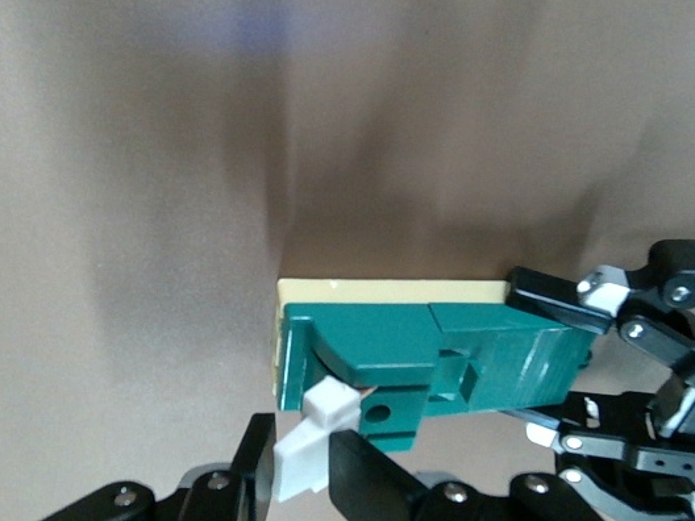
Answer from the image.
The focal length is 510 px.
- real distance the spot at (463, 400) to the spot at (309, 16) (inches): 5.6
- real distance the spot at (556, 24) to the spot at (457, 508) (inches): 5.6
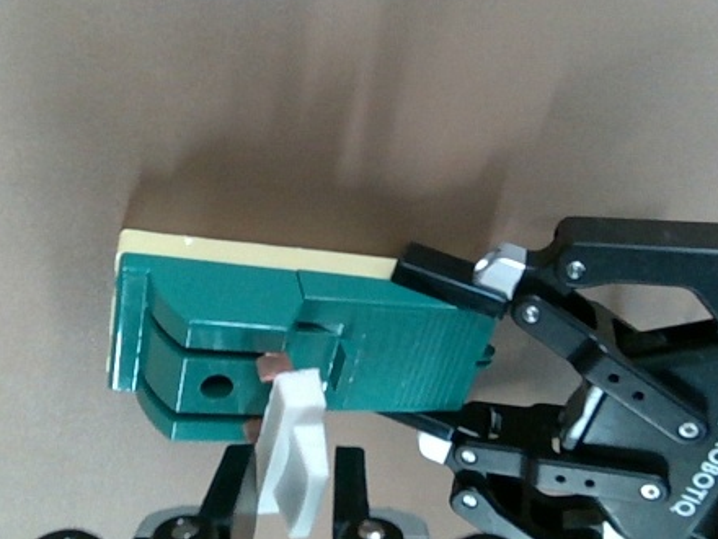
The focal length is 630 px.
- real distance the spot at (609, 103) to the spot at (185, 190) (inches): 5.6
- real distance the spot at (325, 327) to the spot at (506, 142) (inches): 3.4
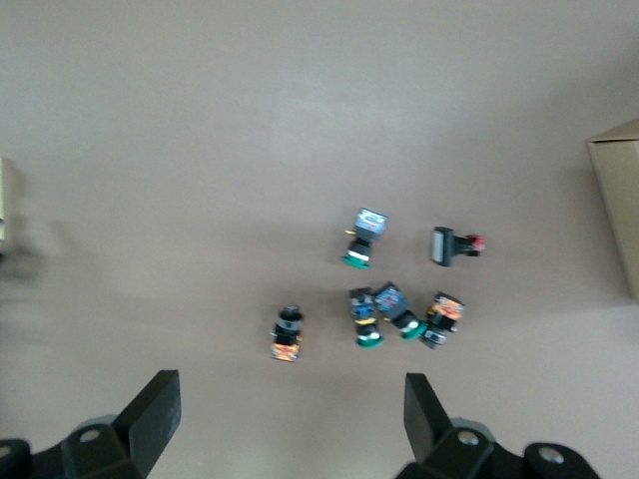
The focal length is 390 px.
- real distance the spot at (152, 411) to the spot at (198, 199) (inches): 17.6
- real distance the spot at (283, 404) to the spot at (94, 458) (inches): 21.1
